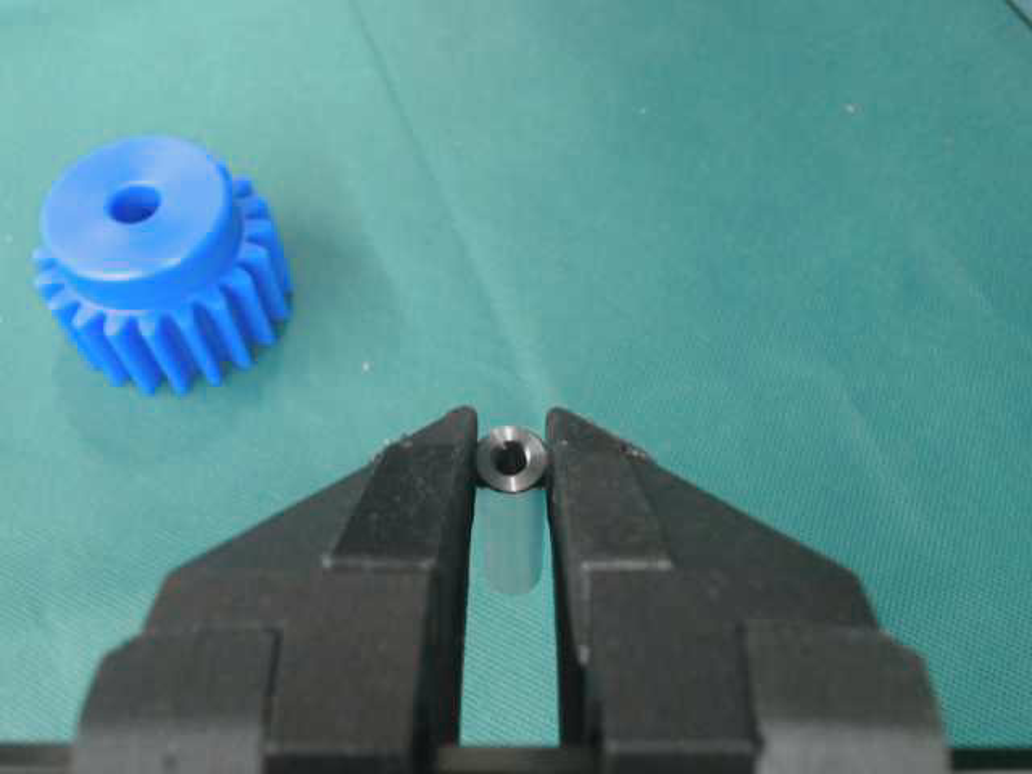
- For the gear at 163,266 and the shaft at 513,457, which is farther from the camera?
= gear
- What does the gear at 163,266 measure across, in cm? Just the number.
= 6
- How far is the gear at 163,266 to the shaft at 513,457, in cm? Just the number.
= 15
